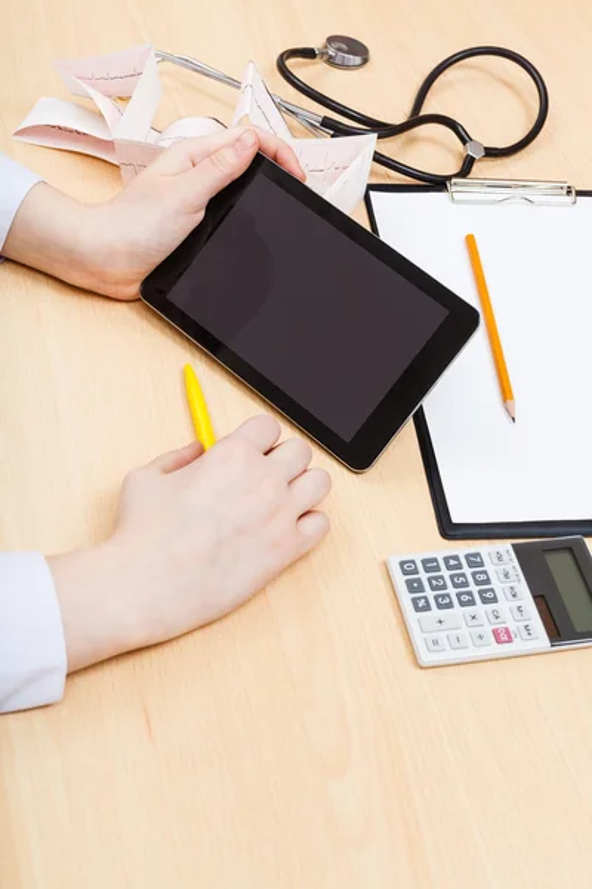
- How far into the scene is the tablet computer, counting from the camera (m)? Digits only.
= 1.12
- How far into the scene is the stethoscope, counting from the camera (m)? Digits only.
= 1.33
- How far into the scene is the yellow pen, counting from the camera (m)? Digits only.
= 1.11
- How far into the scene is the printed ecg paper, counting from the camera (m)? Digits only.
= 1.22
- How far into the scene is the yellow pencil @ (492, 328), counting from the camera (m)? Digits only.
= 1.20
